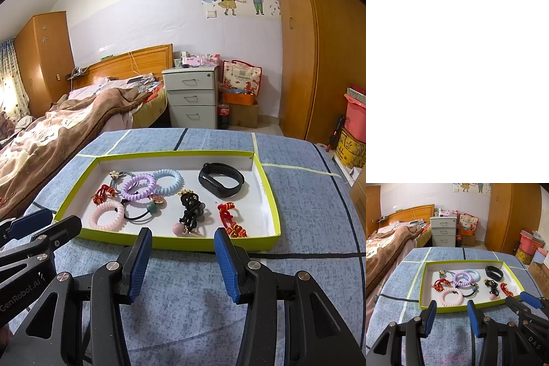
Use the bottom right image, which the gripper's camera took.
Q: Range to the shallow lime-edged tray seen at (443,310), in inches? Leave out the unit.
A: 6.3
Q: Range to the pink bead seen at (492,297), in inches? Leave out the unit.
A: 7.9
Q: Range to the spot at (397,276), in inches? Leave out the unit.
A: 9.4
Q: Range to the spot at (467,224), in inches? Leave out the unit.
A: 55.0
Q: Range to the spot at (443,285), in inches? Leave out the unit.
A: 9.0
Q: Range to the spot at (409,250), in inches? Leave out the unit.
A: 25.0
